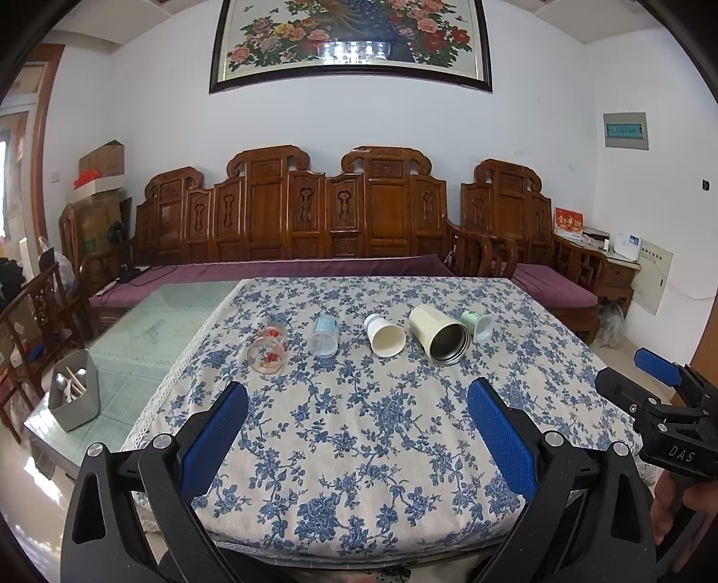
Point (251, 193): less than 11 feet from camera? yes
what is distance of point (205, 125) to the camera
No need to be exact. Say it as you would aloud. four feet
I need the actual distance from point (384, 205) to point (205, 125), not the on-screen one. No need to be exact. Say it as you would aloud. four feet
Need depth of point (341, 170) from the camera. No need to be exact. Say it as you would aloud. five feet
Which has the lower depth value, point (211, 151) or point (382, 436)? point (382, 436)
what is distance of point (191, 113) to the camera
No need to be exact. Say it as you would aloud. four feet
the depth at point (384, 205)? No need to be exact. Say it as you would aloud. five feet
